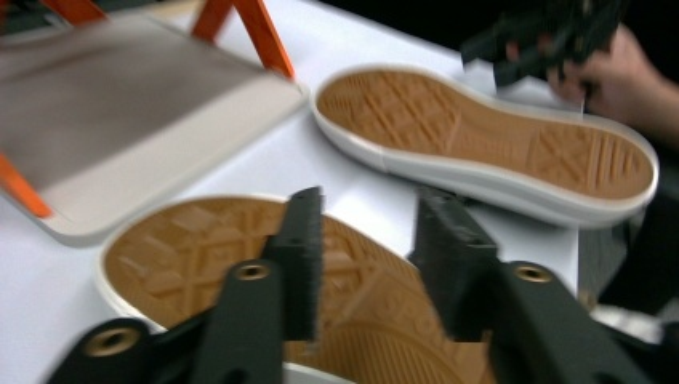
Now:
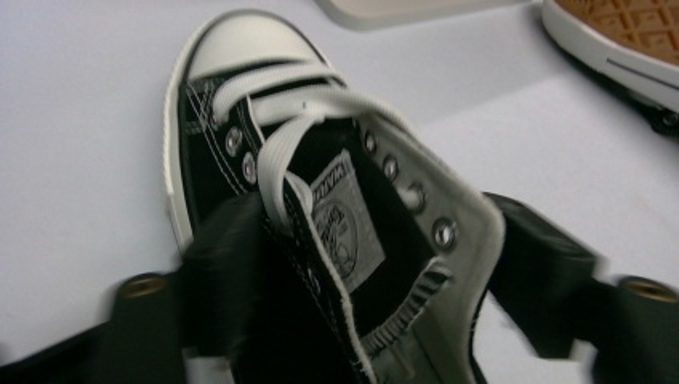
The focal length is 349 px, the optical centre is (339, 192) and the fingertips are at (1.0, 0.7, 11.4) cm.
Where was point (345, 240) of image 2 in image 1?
out of view
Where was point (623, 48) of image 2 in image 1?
[390, 152]
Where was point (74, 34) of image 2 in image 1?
out of view
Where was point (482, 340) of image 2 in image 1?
out of view
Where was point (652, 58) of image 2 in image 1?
[416, 155]
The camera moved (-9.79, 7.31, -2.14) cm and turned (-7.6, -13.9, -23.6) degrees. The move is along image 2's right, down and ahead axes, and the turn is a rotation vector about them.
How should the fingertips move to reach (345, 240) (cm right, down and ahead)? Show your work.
Same point in image 1: out of view, so can't triangulate
Depth ≈ 9.5 cm
Right of the camera = (x - centre x) · depth / focal length = (345 - 339) · 9.5 / 349 = 0.2 cm
Down from the camera = (y - centre y) · depth / focal length = (240 - 192) · 9.5 / 349 = 1.3 cm
From the fingertips = (right, down, depth) - fingertips = (0.2, 1.3, 9.5) - (1.0, 0.7, 11.4) = (-0.8, 0.6, -1.9) cm
Between the fingers? yes
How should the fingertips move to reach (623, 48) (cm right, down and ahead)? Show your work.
Same point in image 1: (390, 152)
Lens distortion: small
Corrected for the turn = (390, 152) rotated by (7.6, 13.9, 23.6) degrees = (505, 145)
Disparity in x = 505 - 623 = -118 px
Pixels from centre = 505 - 339 = 166 px
Depth = (focal length · move right - pixels from centre · move ahead) / disparity = (349 · (-9.79) - 166 · (-2.14)) / (-118) = (-3416.71 - (-355.24)) / (-118) = -3061.47 / (-118) = 25.9 cm
Right of the camera ≈ 21.3 cm
Down from the camera ≈ -10.8 cm
From the fingertips = (right, down, depth) - fingertips = (21.3, -10.8, 25.9) - (1.0, 0.7, 11.4) = (20.3, -11.5, 14.5) cm
Between the fingers? no
